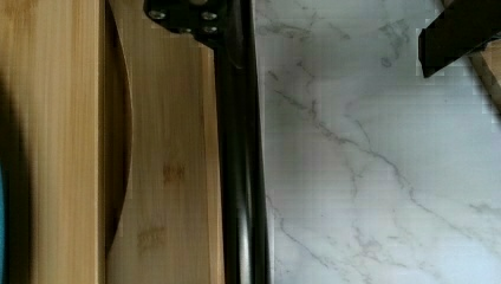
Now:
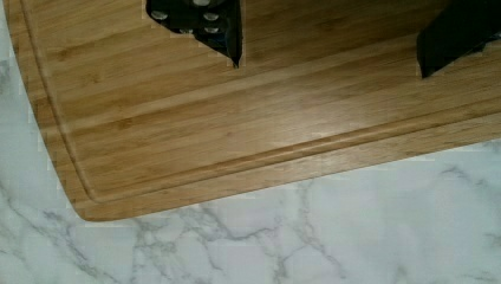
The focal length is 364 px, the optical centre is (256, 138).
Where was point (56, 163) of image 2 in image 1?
out of view
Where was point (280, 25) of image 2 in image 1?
out of view
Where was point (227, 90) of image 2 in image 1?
out of view
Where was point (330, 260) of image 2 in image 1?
out of view
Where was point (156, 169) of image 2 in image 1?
out of view
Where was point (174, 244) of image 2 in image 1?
out of view
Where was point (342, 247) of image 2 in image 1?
out of view
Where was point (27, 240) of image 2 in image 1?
[445, 249]
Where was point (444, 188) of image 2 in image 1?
out of view
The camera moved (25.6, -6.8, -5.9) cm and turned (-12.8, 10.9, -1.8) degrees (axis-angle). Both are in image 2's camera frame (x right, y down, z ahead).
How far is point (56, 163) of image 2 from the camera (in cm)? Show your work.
Match in image 1: out of view, so can't triangulate
Depth ≈ 27.2 cm
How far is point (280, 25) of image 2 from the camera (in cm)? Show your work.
Match in image 1: out of view, so can't triangulate
Depth ≈ 23.8 cm
